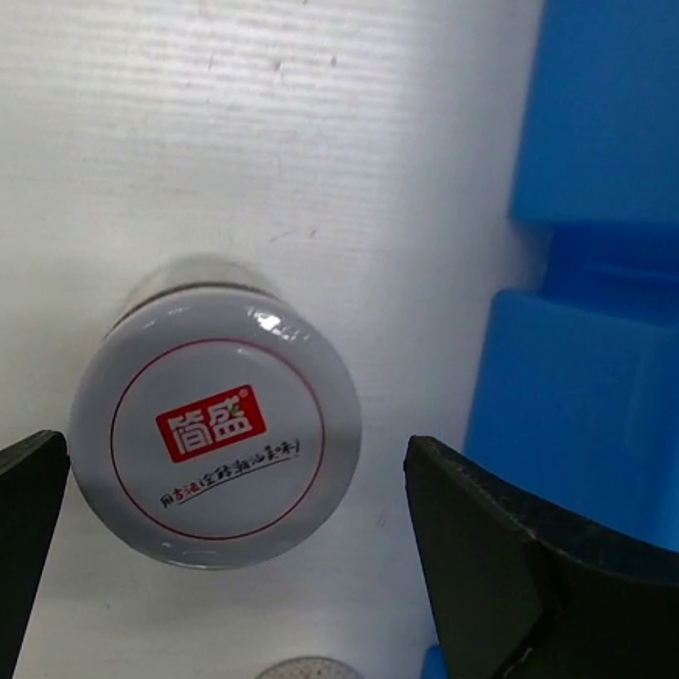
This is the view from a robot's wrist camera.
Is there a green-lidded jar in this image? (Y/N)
N.
Does a 3 cm opening suffice to grasp the upright grey-white-cap jar at 215,432 across its width? (Y/N)
N.
